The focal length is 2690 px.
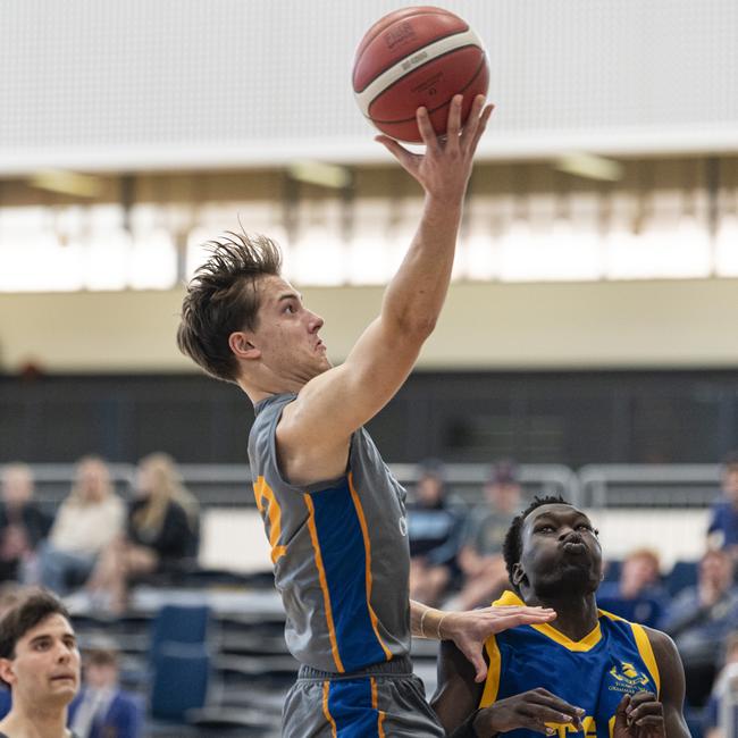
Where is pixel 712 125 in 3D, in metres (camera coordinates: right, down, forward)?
(3.42, -2.43, 26.79)

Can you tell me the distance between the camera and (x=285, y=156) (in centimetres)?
2895

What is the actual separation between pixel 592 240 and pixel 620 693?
25141 mm

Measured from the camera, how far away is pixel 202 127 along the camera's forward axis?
29224mm

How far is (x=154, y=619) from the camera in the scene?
837 inches

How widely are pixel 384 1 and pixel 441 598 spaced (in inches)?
343

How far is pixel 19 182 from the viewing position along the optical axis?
34.9 meters

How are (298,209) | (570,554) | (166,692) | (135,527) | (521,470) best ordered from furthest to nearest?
(298,209) > (521,470) > (135,527) > (166,692) > (570,554)

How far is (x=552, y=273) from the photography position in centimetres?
3192

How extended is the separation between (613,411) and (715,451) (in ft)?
5.36

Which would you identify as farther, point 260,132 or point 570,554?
point 260,132

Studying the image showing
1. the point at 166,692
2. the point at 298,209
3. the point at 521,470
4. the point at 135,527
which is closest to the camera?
the point at 166,692

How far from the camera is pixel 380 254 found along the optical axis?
107 ft

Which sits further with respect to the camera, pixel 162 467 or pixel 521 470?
pixel 521 470

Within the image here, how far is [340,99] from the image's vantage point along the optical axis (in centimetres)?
2840

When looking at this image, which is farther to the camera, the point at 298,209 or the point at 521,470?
the point at 298,209

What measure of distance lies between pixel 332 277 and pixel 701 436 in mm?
6063

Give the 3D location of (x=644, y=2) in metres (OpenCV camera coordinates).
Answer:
(2.74, -3.65, 26.79)

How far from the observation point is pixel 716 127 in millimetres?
26793

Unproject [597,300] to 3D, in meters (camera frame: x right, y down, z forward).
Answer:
(2.70, -0.81, 31.78)

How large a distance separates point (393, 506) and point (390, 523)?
0.07 metres

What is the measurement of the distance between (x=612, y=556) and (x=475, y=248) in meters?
9.62

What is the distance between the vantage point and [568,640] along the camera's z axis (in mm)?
6691
